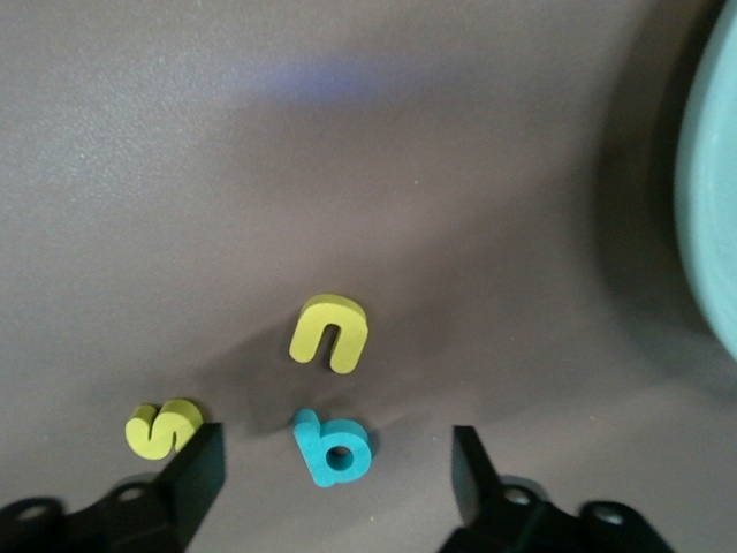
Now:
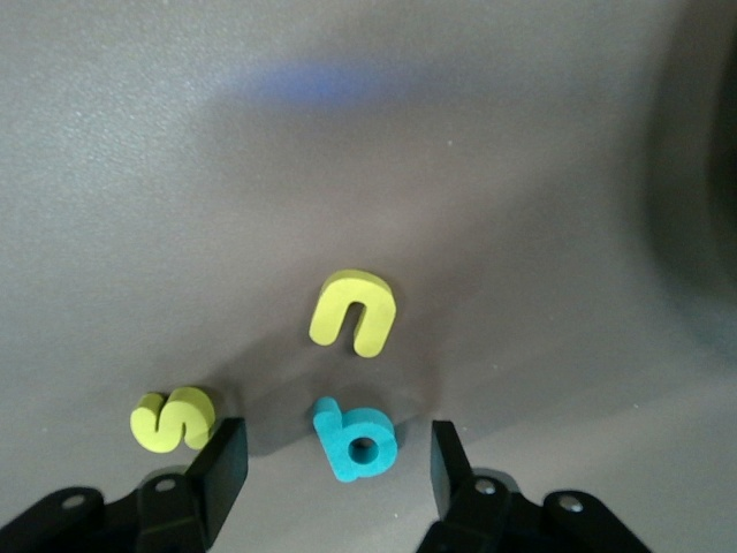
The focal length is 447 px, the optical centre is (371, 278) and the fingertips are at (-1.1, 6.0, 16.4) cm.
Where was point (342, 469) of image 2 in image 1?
[320, 475]
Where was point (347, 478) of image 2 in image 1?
[325, 484]
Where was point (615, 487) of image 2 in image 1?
[577, 486]
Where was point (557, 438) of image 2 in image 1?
[520, 444]
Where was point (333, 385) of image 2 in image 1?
[312, 398]
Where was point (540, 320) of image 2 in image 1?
[502, 339]
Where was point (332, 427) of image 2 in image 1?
[311, 437]
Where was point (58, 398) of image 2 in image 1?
[58, 408]
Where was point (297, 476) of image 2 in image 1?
[278, 482]
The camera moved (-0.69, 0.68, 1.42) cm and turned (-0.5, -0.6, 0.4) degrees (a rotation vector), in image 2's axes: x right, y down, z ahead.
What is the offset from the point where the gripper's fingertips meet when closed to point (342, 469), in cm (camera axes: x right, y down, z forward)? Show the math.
Match in image 1: (320, 475)
Lens distortion: small
With the camera's turn undone = (320, 475) rotated by (0.5, 0.6, -0.4) degrees = (326, 470)
Disparity in x = 326 - 342 = -16 px
Pixels from centre = 326 - 371 = -45 px
Depth = (focal length * move right - pixels from centre * move ahead) / disparity = (447 * (-0.69) - (-45) * 1.42) / (-16) = (-308.43 - (-63.9)) / (-16) = -244.53 / (-16) = 15.3 cm
Right of the camera = (x - centre x) * depth / focal length = (342 - 371) * 15.3 / 447 = -1.0 cm
Down from the camera = (y - centre y) * depth / focal length = (469 - 278) * 15.3 / 447 = 6.5 cm
Offset = (right, down, depth) - fingertips = (-1.0, 6.5, 15.3) - (-1.1, 6.0, 16.4) = (0.1, 0.5, -1.1) cm
Would closing now pinch that exact spot? yes
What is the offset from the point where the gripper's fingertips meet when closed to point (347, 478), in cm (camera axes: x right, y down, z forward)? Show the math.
Match in image 1: (325, 484)
Lens distortion: small
With the camera's turn undone = (325, 484) rotated by (0.5, 0.6, -0.4) degrees = (331, 479)
Disparity in x = 331 - 347 = -16 px
Pixels from centre = 331 - 371 = -40 px
Depth = (focal length * move right - pixels from centre * move ahead) / disparity = (447 * (-0.69) - (-40) * 1.42) / (-16) = (-308.43 - (-56.8)) / (-16) = -251.63 / (-16) = 15.7 cm
Right of the camera = (x - centre x) * depth / focal length = (347 - 371) * 15.7 / 447 = -0.8 cm
Down from the camera = (y - centre y) * depth / focal length = (478 - 278) * 15.7 / 447 = 7.0 cm
Offset = (right, down, depth) - fingertips = (-0.8, 7.0, 15.7) - (-1.1, 6.0, 16.4) = (0.3, 1.0, -0.7) cm
Would closing now pinch that exact spot? maybe
